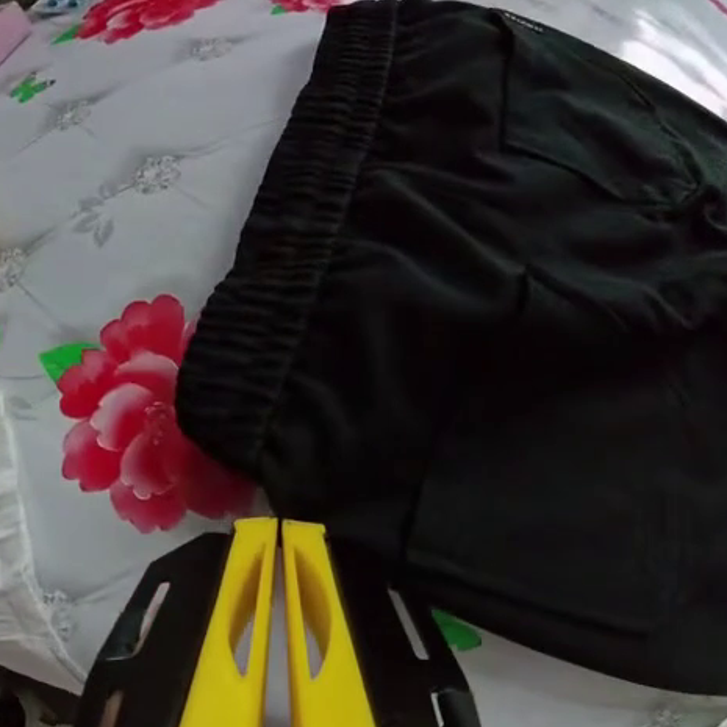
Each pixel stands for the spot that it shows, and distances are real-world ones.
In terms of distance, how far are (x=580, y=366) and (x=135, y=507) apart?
0.664 ft

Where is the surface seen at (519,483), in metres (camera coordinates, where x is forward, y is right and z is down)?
(0.164, 0.062, 0.043)

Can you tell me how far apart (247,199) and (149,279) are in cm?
6.5

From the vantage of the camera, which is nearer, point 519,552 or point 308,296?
point 519,552

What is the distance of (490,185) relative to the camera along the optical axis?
218 millimetres

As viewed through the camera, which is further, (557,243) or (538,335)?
(557,243)

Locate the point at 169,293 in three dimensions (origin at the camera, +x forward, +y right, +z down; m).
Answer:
(0.208, -0.092, -0.039)

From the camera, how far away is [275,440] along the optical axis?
16.2 centimetres

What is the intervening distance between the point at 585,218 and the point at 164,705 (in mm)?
264

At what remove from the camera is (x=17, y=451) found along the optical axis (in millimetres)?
170

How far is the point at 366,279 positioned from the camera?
0.590 feet

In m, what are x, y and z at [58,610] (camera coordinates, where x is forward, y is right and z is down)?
(0.145, -0.140, 0.104)

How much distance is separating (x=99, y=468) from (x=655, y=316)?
264mm

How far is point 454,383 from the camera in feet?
0.58

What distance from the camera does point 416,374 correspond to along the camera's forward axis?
173mm

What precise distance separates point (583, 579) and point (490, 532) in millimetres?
46

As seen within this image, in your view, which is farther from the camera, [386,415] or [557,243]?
[557,243]

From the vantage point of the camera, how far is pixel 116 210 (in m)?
0.22

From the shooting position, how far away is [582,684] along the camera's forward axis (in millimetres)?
159

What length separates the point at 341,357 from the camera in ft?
0.57
